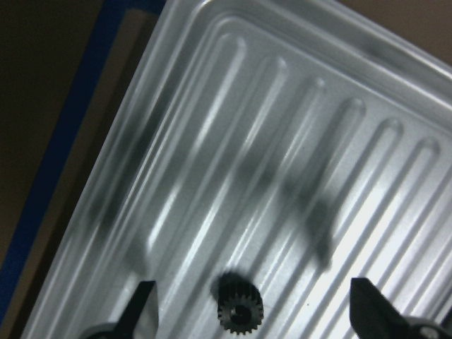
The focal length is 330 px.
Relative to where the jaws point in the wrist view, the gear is 0.6 cm down.
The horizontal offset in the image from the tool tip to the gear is 0.5 cm left.
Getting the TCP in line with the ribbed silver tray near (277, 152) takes 1.1 cm right and 6.6 cm up.
